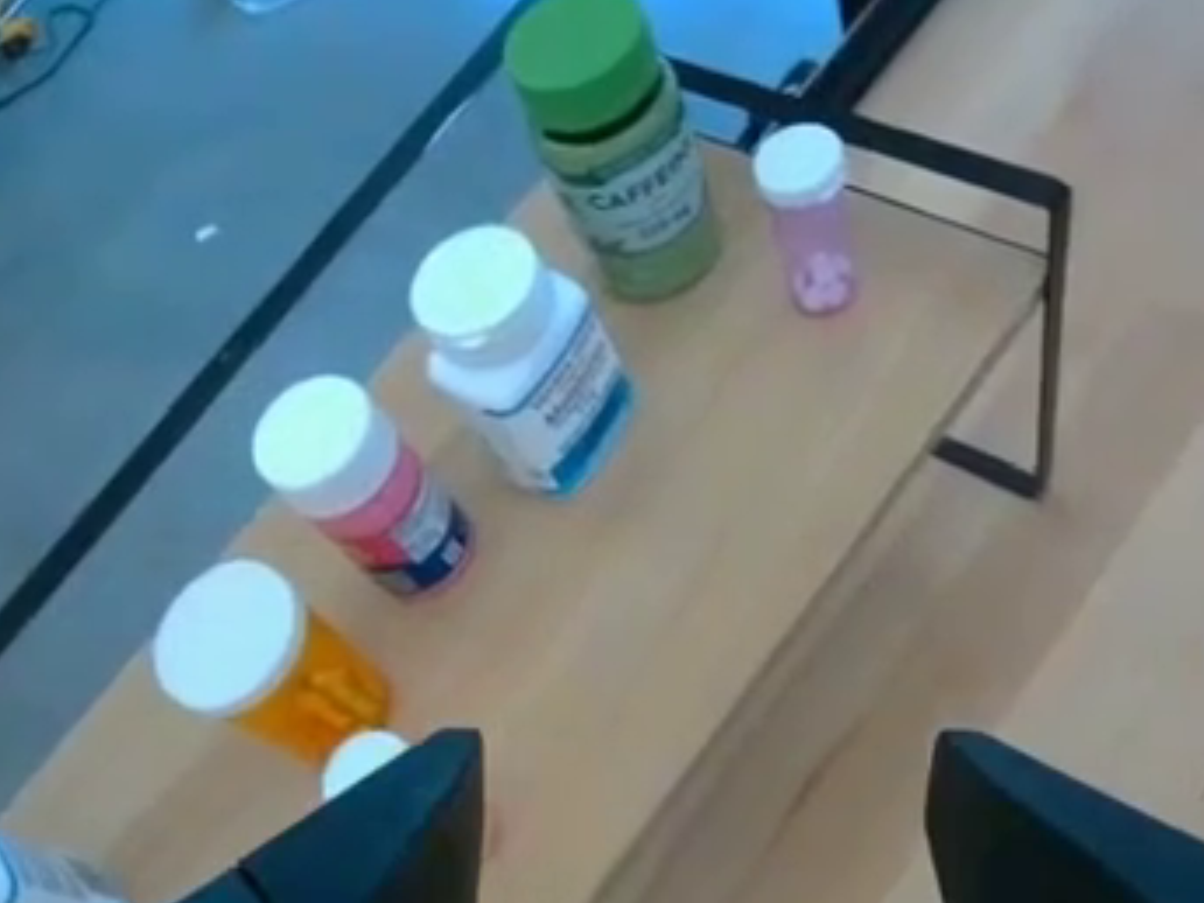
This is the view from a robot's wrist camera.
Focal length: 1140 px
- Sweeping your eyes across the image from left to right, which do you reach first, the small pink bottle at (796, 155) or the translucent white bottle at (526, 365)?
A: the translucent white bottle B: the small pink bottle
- A
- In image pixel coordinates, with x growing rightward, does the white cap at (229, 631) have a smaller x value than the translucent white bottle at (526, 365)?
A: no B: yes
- B
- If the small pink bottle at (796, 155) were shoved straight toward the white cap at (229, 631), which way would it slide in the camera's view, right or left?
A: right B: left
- B
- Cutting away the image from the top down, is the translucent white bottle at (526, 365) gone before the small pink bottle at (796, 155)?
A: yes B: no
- B
